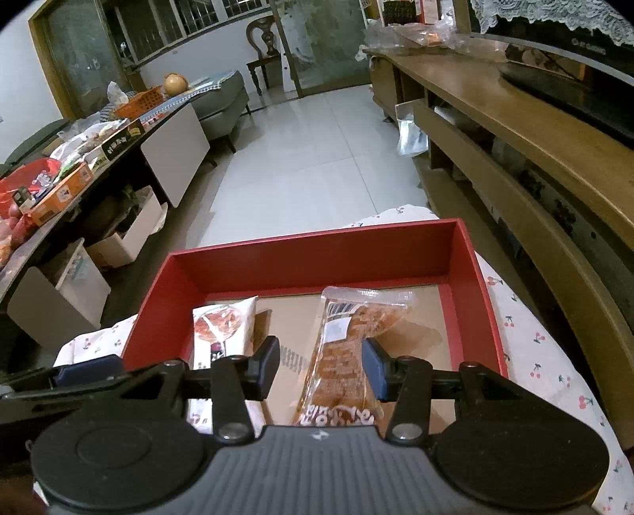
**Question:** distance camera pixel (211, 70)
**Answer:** 2.687 m.

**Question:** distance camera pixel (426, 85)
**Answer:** 0.419 m.

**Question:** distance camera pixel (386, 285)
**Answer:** 0.273 m.

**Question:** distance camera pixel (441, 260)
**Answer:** 0.250 m.

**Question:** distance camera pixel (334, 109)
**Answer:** 1.628 m.

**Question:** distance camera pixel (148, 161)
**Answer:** 0.783 m.

